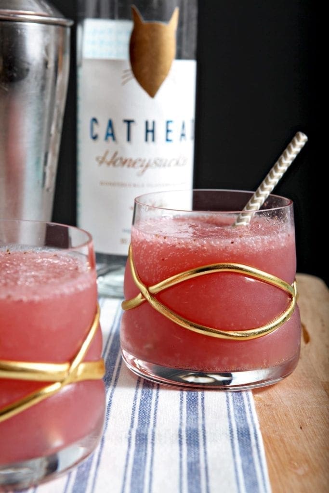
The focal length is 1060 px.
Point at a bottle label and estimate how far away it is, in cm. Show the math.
Pixel: (128, 139)
Endpoints: (111, 253), (130, 24)
Apparent size = √((130 − 111)² + (253 − 24)²) = 230 px
Real size ≈ 14.4 cm
Distance from the camera = focal length × real size ÷ apparent size = 1060 × 14.4 ÷ 230 = 66.4 cm
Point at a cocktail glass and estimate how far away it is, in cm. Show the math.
Pixel: (210, 291)
Endpoints: (203, 189), (218, 388)
Apparent size = √((218 − 203)² + (388 − 189)²) = 200 px
Real size ≈ 9.8 cm
Distance from the camera = focal length × real size ÷ apparent size = 1060 × 9.8 ÷ 200 = 51.9 cm
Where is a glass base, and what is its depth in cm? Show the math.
Pixel: (210, 376)
Endpoints: (127, 366), (285, 376)
Apparent size = √((285 − 127)² + (376 − 366)²) = 158 px
Real size ≈ 7.9 cm
Distance from the camera = focal length × real size ÷ apparent size = 1060 × 7.9 ÷ 158 = 53.0 cm
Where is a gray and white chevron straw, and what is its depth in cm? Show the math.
Pixel: (271, 179)
Endpoints: (238, 225), (304, 134)
Apparent size = √((304 − 238)² + (225 − 134)²) = 112 px
Real size ≈ 5.8 cm
Distance from the camera = focal length × real size ÷ apparent size = 1060 × 5.8 ÷ 112 = 54.9 cm
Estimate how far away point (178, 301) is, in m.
0.51
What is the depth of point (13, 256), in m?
0.48
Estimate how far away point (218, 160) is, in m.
0.79
